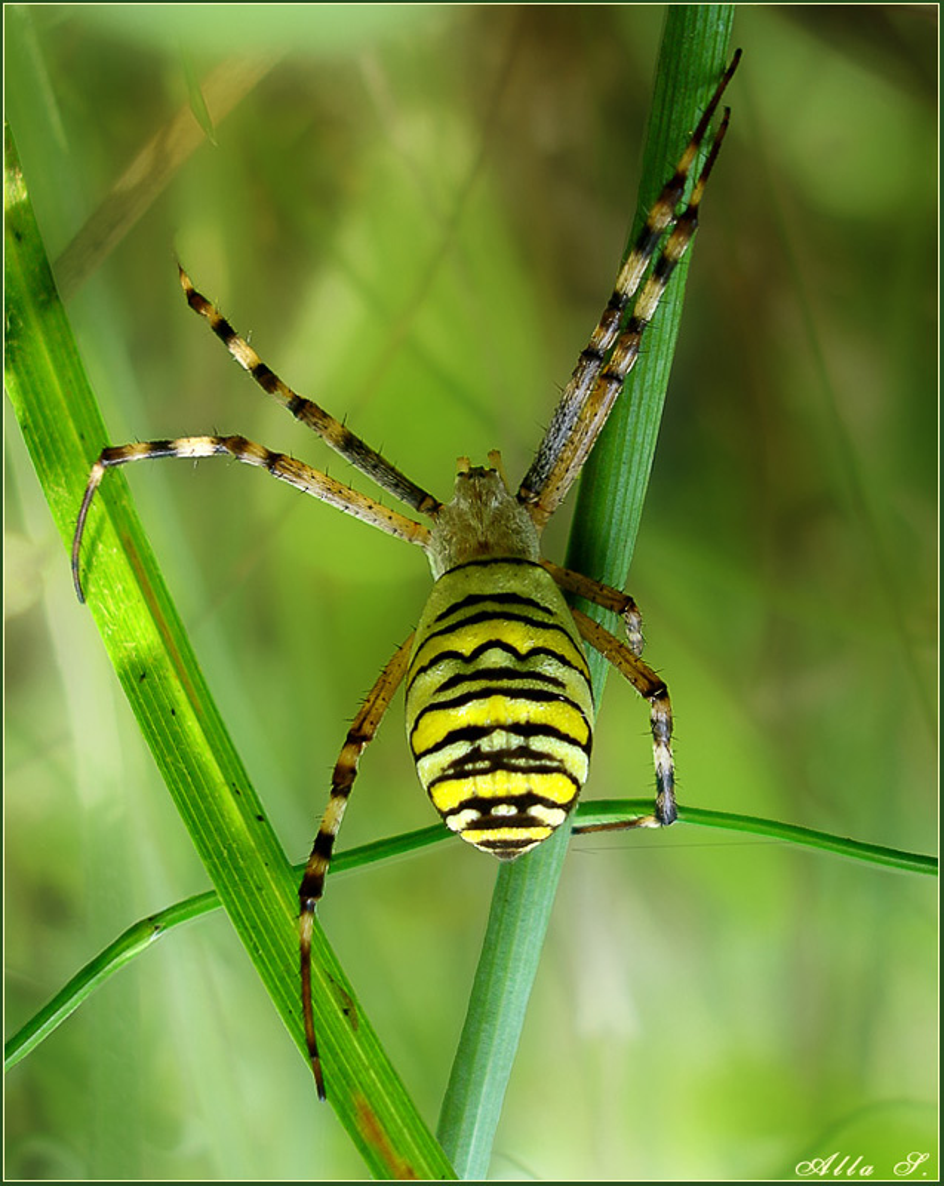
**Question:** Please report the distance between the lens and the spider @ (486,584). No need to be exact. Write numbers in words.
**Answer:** Two inches.

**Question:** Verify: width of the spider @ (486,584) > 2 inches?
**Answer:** Nope.

